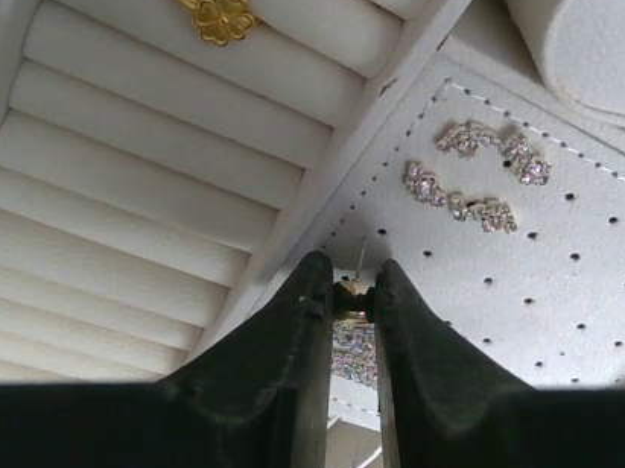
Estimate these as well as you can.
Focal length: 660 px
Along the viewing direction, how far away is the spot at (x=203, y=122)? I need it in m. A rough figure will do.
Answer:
0.13 m.
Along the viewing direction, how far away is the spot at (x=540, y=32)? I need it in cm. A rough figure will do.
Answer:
10 cm.
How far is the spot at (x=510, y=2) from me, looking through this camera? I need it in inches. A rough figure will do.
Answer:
4 in.
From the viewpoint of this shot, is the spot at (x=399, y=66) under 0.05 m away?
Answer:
No.
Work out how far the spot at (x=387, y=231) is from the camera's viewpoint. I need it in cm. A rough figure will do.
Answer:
14 cm.
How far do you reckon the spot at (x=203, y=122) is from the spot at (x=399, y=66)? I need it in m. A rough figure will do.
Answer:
0.04 m.
